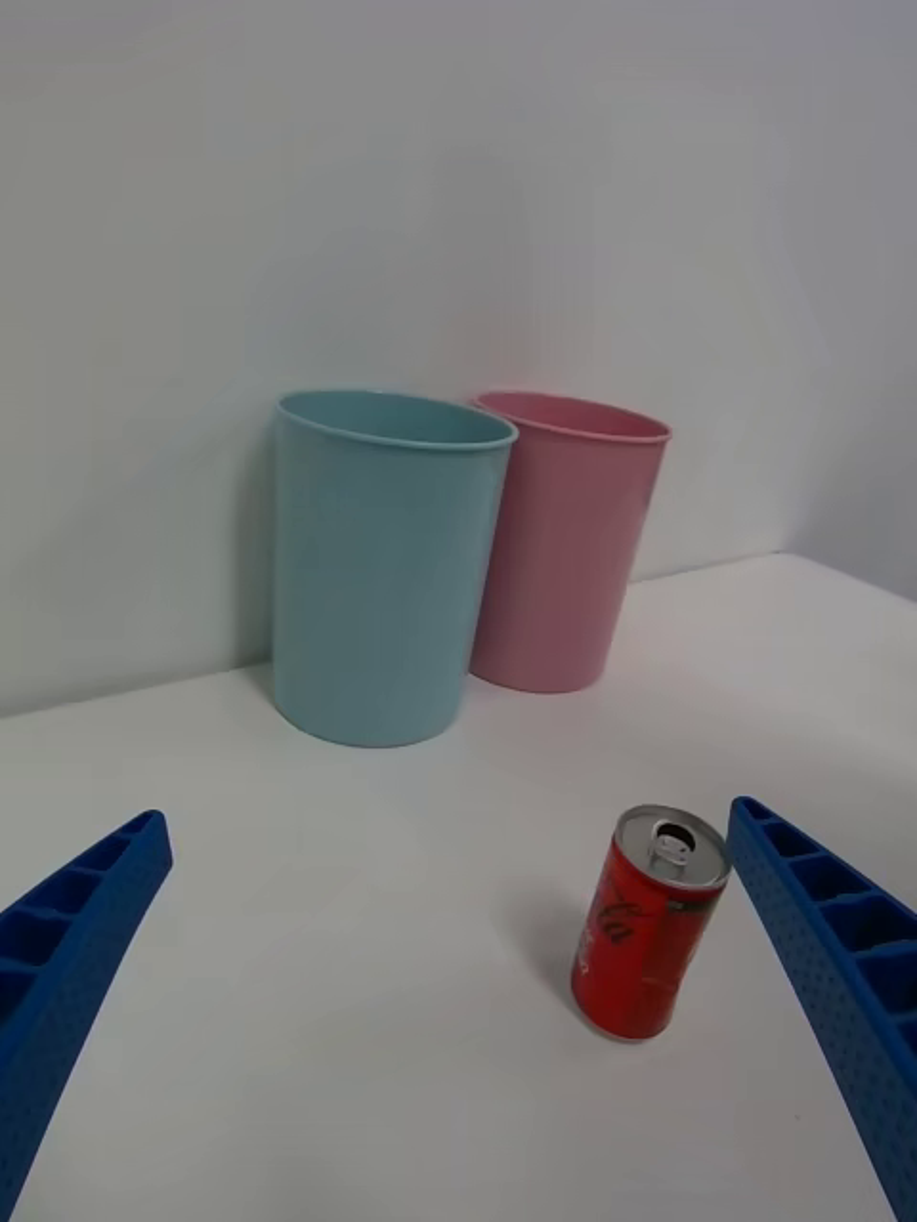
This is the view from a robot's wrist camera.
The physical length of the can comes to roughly 11.0 centimetres.
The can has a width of 4.8 centimetres.
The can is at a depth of 32.0 centimetres.
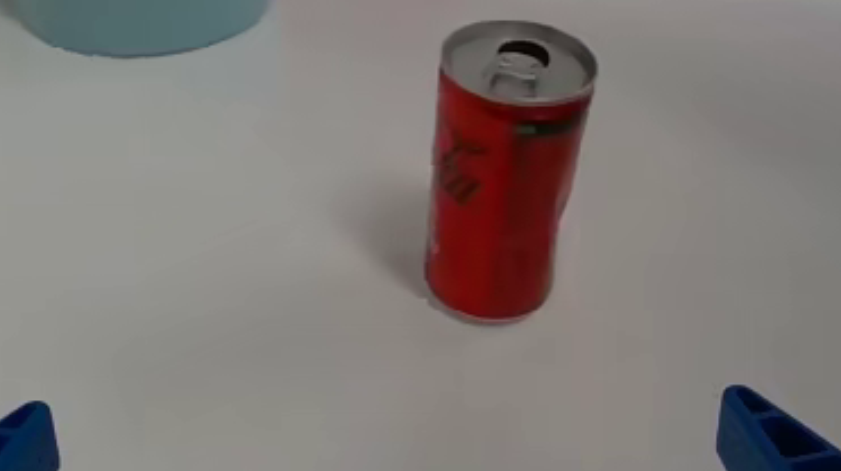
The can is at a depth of 29.2 centimetres.
